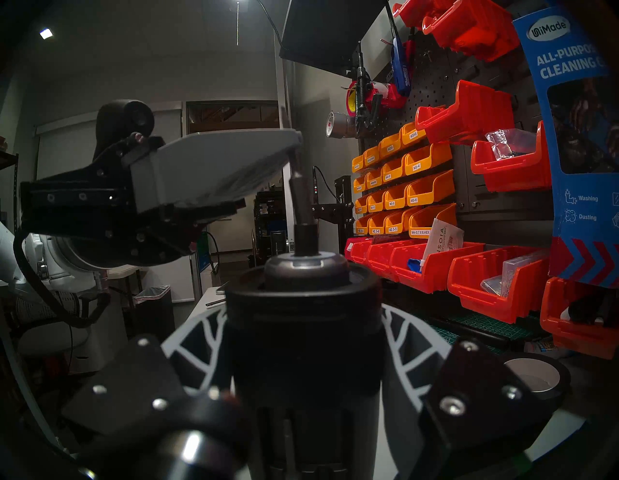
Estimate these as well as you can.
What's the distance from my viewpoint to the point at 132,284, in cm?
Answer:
198 centimetres.
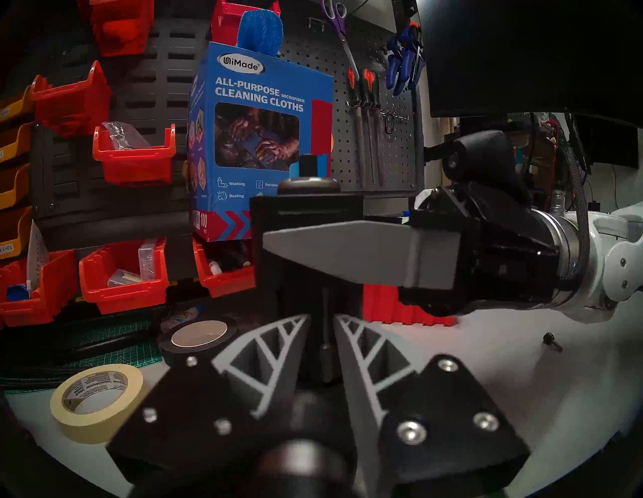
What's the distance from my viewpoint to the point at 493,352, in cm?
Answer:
28 centimetres.
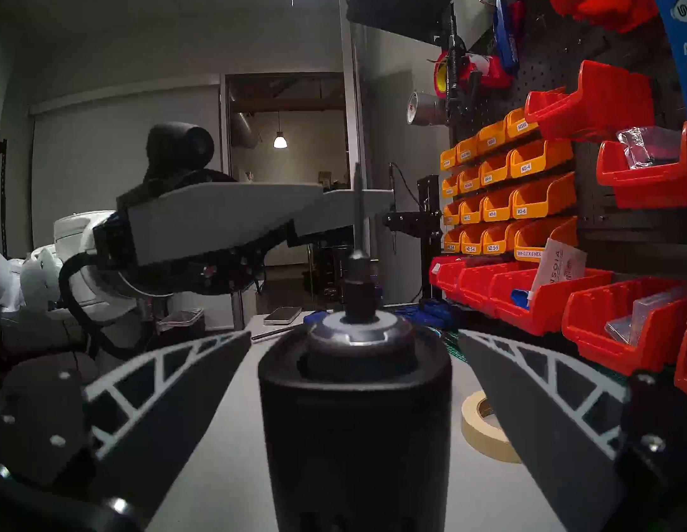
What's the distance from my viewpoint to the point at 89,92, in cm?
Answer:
203 centimetres.
